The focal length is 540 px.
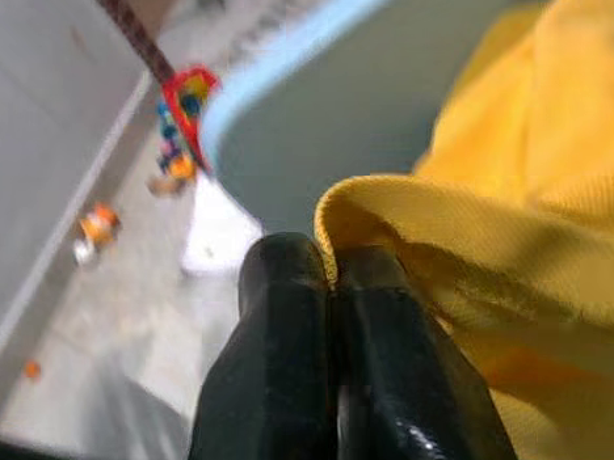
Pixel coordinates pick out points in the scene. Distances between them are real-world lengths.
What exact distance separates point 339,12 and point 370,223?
0.20 m

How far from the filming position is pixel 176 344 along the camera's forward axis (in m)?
0.98

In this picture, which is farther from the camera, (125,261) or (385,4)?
(125,261)

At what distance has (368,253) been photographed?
0.268 ft

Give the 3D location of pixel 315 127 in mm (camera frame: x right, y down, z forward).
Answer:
(4, -52, 274)

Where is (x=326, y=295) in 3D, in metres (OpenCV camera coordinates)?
(0.003, 0.009, 0.075)

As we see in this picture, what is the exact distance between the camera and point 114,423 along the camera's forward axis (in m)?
0.94

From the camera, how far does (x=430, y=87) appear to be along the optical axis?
0.938 ft

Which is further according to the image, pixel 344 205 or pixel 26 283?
pixel 26 283

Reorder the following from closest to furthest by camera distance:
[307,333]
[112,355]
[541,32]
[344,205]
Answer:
[307,333] → [344,205] → [541,32] → [112,355]

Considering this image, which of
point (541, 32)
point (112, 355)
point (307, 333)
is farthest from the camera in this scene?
point (112, 355)

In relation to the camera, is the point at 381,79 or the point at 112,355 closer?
the point at 381,79

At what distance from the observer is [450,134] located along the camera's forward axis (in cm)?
27.0

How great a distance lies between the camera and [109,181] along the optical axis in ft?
3.94

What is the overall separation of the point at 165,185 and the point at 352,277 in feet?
3.87

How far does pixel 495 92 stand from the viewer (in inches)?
10.42

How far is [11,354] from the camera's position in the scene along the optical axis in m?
1.04

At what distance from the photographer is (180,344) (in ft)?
3.21

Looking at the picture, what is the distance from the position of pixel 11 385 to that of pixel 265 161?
103.0 cm

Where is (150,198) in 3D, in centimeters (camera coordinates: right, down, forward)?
(-36.0, -7.2, 121.0)

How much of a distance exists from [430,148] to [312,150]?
61 millimetres

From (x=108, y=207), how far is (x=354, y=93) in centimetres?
102.5

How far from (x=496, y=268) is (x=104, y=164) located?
3.996 ft
